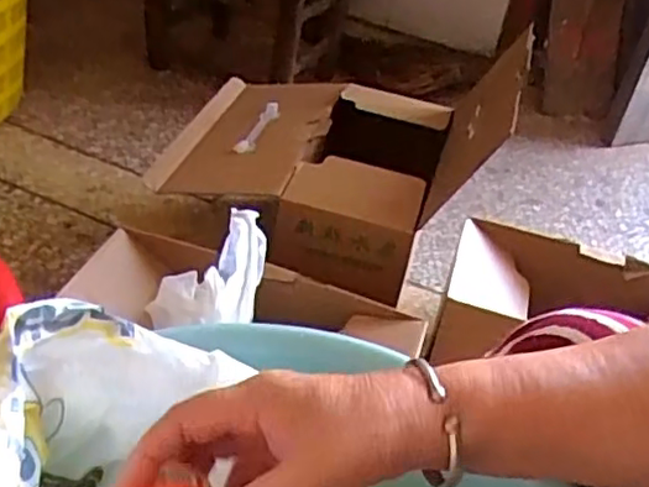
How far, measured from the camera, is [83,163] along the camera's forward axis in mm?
1457

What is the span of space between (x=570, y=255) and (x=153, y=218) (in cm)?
74.3

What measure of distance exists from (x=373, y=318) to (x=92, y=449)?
1.540 feet

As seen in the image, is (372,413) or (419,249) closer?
(372,413)

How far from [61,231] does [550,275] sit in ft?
2.642

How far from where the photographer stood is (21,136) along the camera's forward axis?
151.1 cm

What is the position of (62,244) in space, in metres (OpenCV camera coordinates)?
(-0.437, 0.003, 1.268)

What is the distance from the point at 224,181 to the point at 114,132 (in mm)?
569

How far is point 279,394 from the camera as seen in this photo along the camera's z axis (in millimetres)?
321

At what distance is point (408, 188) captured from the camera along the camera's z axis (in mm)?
1079

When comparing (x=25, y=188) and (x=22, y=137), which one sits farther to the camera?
(x=22, y=137)

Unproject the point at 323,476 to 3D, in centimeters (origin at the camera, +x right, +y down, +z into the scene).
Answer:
(0.0, 9.7, 30.5)

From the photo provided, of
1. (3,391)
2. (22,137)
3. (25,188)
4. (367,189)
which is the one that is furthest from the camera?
(22,137)

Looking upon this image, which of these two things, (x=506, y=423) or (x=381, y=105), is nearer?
(x=506, y=423)

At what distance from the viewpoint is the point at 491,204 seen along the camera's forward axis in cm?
148.0

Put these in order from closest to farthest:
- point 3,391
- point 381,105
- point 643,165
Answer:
point 3,391
point 381,105
point 643,165

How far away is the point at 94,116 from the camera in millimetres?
1620

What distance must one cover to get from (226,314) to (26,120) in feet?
3.305

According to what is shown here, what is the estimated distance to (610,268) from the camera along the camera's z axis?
99.3cm

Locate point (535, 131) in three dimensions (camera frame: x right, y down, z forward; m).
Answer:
(0.491, -0.258, 1.734)

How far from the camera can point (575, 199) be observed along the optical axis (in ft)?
4.986

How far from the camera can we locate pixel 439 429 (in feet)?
1.068

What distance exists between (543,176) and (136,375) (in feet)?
4.336
